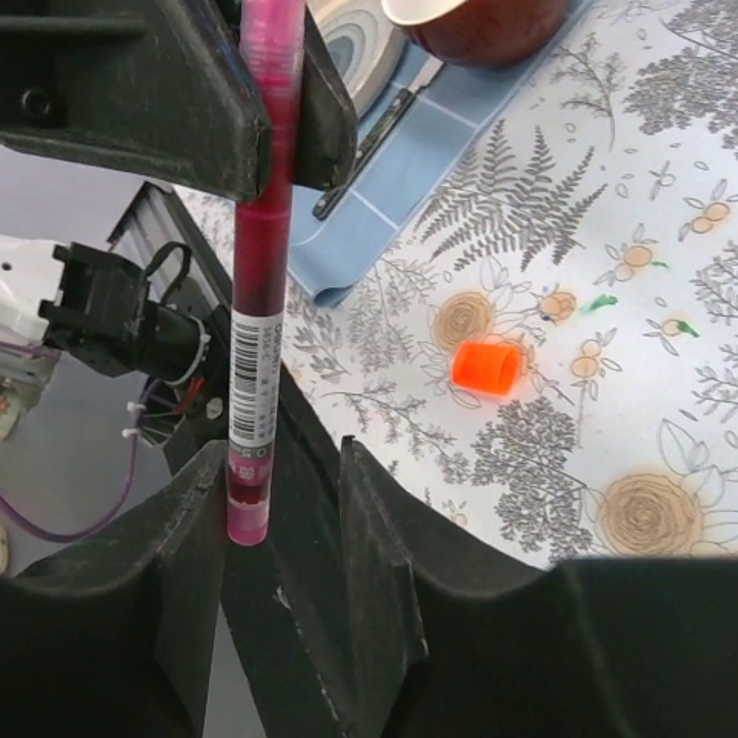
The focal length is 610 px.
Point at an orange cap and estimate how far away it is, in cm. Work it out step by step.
Location: (486, 368)
Opposite edges: (453, 359), (518, 372)
Span in the image = sqrt((518 - 453)^2 + (372 - 359)^2) = 66 px
Physical span: about 3.5 cm
Depth = focal length * physical span / span in the image = 610 * 3.5 / 66 = 32.3 cm
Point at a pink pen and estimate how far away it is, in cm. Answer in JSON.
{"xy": [271, 45], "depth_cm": 9.0}
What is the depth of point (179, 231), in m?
0.67
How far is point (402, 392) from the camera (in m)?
0.38
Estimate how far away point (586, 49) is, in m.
0.36
